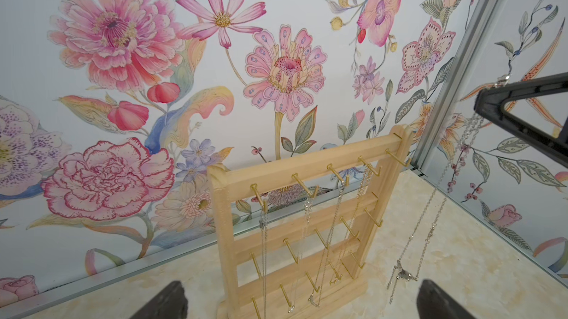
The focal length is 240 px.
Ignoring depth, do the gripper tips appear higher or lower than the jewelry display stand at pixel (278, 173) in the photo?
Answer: lower
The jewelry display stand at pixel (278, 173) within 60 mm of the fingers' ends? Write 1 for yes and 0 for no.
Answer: 0
